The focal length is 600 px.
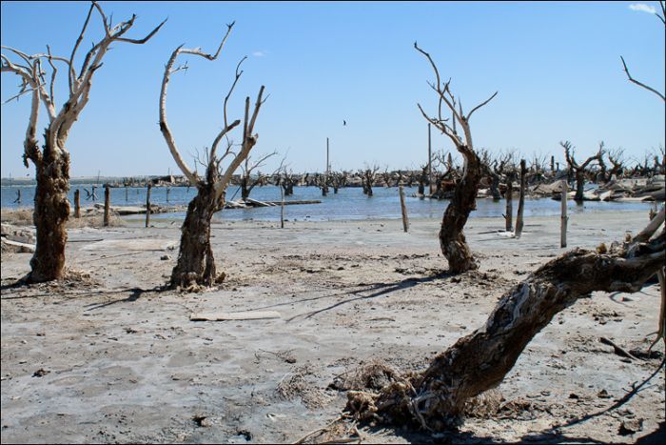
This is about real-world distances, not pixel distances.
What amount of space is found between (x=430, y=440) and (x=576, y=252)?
1714 mm

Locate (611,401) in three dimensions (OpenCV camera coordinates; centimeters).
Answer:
(224, 144, 482)

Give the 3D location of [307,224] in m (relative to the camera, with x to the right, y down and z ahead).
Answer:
(-1.07, 0.08, 25.42)

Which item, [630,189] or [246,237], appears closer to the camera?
[246,237]

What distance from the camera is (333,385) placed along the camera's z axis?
16.9 feet

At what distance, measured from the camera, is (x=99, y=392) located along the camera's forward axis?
4902mm

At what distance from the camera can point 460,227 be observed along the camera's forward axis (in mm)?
10703

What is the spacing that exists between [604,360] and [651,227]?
219 cm

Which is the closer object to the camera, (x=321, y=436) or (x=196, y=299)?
(x=321, y=436)

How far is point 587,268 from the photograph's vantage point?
4234mm

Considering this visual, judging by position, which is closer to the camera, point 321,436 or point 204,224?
point 321,436

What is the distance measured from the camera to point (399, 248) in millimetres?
15062

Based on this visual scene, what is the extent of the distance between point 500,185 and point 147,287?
41031 millimetres

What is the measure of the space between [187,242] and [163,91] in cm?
248

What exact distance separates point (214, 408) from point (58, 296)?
4.94 m

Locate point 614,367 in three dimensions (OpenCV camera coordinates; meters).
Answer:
(2.63, 1.35, 5.61)

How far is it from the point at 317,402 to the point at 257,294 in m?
4.28

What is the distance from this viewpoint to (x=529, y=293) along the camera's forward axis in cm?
425

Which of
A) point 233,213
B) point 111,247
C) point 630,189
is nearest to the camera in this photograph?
point 111,247

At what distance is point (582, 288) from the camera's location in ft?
14.0

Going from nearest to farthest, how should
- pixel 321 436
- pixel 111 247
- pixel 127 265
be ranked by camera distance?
pixel 321 436, pixel 127 265, pixel 111 247

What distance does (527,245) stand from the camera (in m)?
15.2

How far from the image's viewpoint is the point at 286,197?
60969mm
